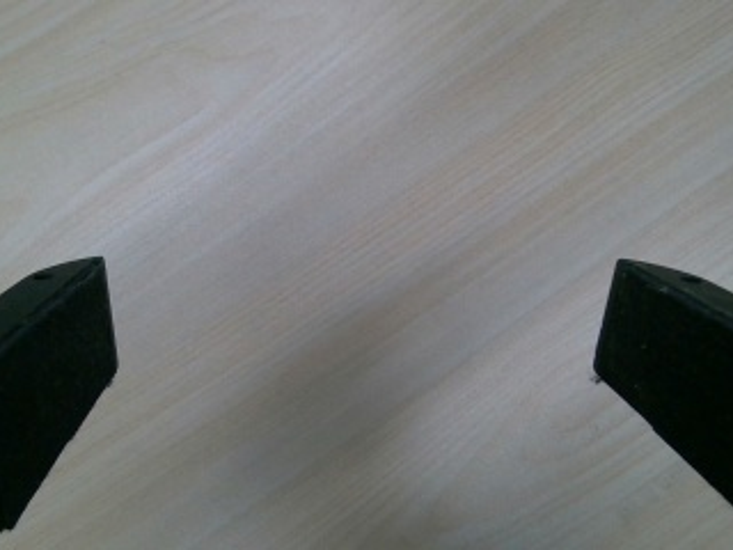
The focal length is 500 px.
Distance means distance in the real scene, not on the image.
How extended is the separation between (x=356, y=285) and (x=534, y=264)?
0.06m

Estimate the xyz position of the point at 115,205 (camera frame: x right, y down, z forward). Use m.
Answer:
(-0.088, -0.025, 0.166)

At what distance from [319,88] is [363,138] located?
0.97 inches

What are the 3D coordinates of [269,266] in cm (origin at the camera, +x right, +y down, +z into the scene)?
(-3.3, -0.3, 16.7)

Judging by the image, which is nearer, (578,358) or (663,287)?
(663,287)

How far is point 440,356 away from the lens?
0.17 m

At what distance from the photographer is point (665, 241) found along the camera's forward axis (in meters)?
0.18

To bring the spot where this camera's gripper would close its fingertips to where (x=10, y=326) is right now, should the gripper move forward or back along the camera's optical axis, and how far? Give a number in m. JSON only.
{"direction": "back", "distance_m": 0.050}

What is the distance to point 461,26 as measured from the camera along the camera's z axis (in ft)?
0.61

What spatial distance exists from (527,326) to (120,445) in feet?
0.46

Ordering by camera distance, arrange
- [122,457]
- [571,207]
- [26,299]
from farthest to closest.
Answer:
[571,207], [122,457], [26,299]

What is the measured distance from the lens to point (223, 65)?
6.94 inches

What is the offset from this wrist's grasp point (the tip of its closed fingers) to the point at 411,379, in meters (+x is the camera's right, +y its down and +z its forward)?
(0.015, 0.032, 0.053)

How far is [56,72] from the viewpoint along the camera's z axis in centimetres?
17.2

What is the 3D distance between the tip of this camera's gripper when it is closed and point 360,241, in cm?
6.0

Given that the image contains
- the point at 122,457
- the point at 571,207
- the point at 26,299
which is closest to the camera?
the point at 26,299

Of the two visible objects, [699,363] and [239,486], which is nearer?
[699,363]

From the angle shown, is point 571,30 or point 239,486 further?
point 571,30

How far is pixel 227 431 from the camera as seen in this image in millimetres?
158

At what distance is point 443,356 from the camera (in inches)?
6.57

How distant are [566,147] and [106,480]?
0.628ft

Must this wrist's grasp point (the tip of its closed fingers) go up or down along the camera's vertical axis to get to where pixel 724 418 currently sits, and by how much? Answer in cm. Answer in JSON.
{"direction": "down", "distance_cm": 1.8}

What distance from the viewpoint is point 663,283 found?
0.277 ft

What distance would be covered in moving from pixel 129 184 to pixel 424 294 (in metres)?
0.11

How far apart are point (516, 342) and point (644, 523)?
0.07m

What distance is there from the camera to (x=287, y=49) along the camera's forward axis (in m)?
0.18

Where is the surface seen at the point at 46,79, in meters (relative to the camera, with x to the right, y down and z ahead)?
(-0.117, -0.072, 0.171)
